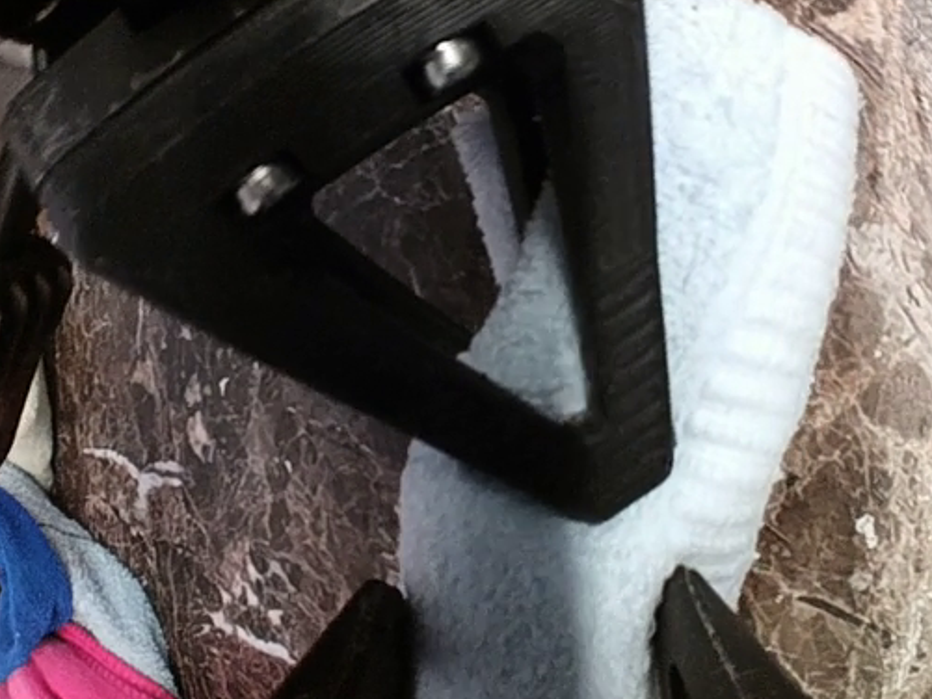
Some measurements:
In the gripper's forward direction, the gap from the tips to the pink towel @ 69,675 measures 2.4 centimetres.
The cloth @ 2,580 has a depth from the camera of 17.1 centimetres.
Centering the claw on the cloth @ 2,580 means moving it 20.4 centimetres left and 9.4 centimetres down.
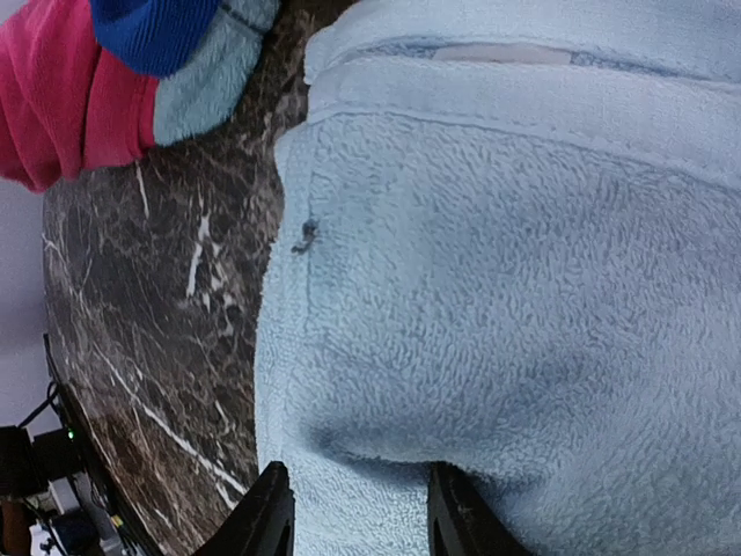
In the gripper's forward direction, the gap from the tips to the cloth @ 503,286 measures 0.5 centimetres.
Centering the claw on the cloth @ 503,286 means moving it 2.8 centimetres right and 5.3 centimetres up.
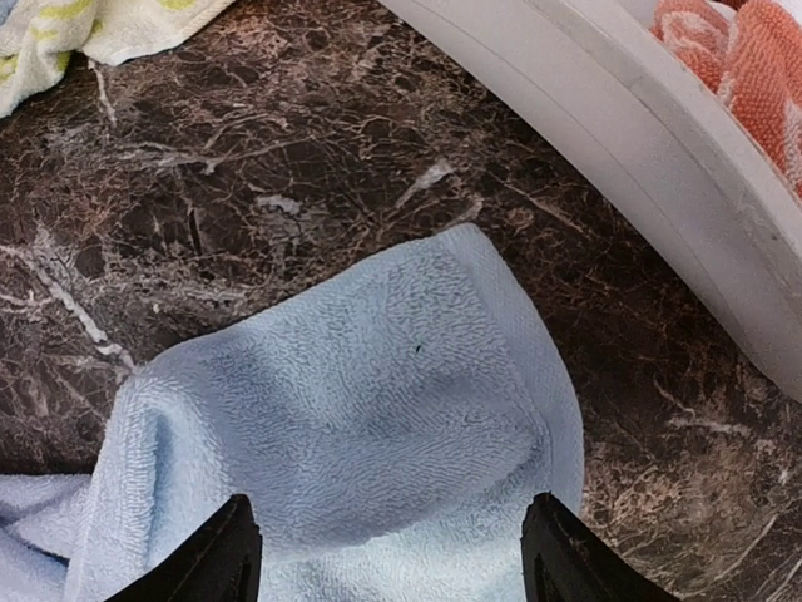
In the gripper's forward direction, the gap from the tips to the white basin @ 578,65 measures 2.1 centimetres.
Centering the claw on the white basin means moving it 3.7 centimetres right and 9.9 centimetres up.
